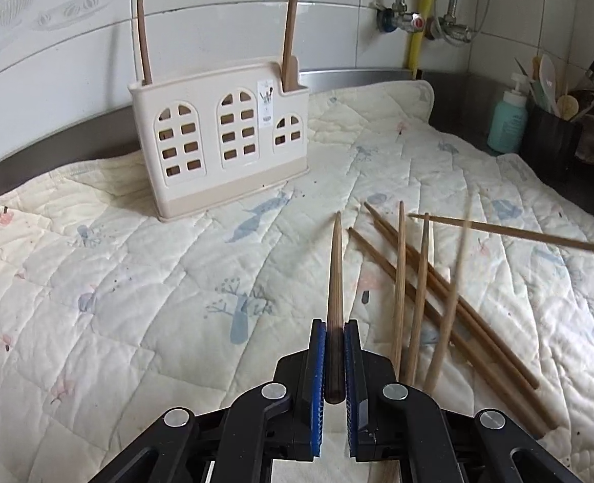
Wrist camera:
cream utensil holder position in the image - (221, 144)
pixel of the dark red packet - Dark red packet not visible
